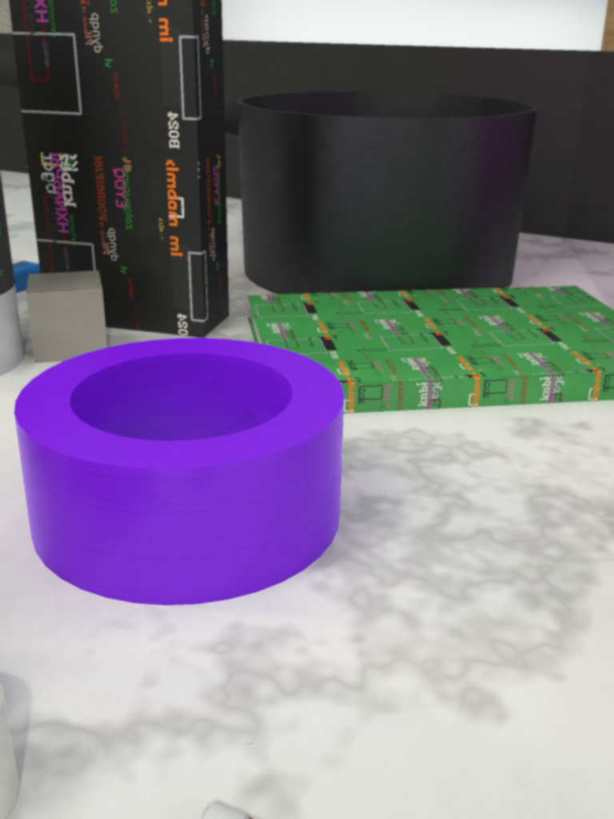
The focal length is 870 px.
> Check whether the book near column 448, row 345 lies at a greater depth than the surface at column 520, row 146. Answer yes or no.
No
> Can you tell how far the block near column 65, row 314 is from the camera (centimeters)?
Roughly 44.6 centimeters.
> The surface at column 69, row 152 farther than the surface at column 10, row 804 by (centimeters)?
Estimated 27.1 centimeters.
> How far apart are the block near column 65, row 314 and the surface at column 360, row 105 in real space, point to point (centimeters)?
The distance is about 34.0 centimeters.
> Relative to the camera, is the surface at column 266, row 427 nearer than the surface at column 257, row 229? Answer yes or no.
Yes
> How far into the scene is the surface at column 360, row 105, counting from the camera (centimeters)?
Approximately 67.6 centimeters.
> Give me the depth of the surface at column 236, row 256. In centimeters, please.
Looks like 66.1 centimeters.
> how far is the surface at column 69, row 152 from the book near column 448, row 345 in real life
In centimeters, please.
Straight line: 22.8 centimeters.
